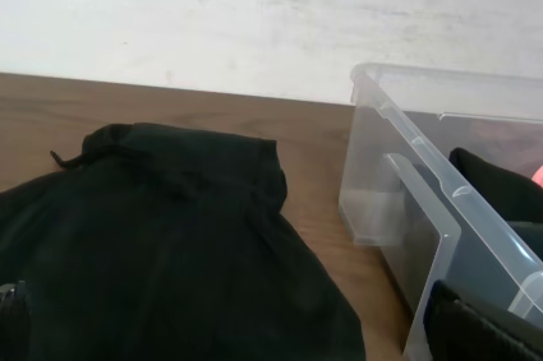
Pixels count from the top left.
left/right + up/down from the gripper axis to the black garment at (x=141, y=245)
2.1in left, 4.1in down

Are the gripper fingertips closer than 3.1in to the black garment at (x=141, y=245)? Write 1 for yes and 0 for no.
0

